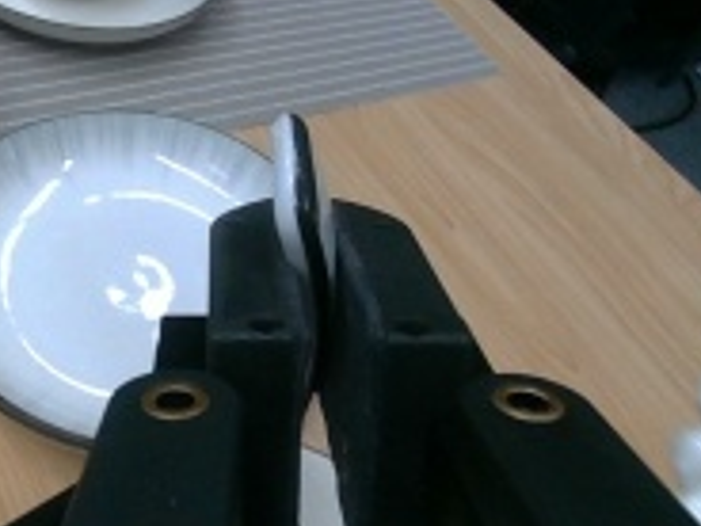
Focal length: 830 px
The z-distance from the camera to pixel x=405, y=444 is 8.1 centimetres.
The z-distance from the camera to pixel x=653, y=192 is 55.2 centimetres.
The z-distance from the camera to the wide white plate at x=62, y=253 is 35.9 centimetres.
